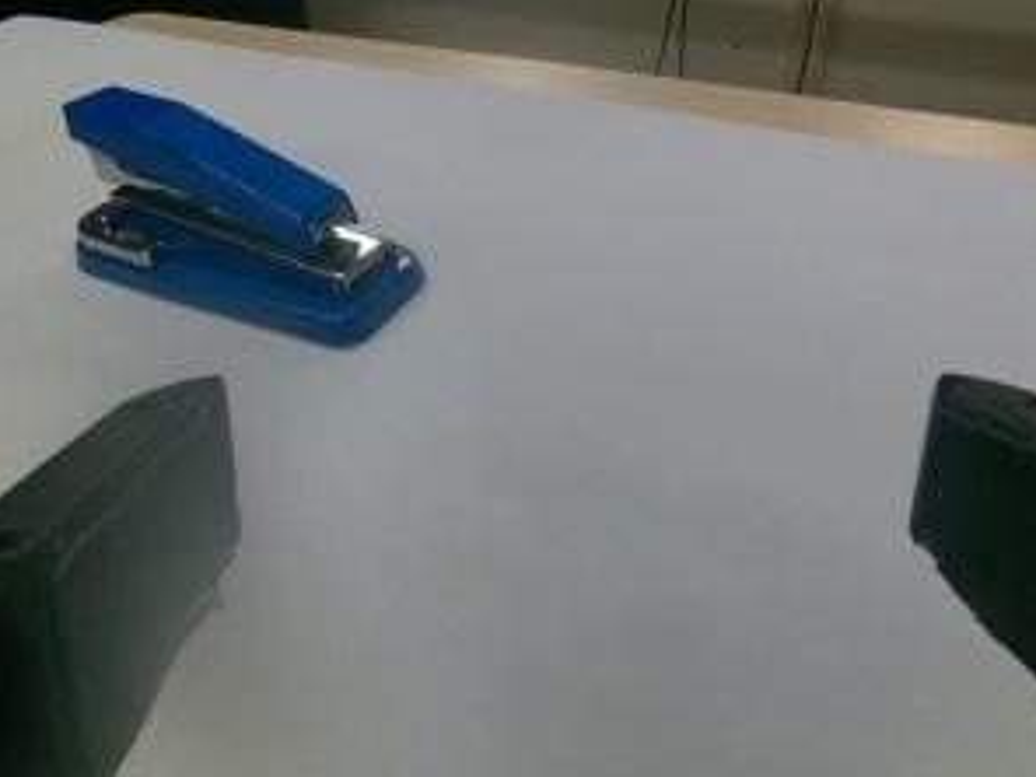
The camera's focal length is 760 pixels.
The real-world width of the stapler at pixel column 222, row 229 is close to 5.8 cm.
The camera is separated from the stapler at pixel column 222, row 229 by 26.1 cm.
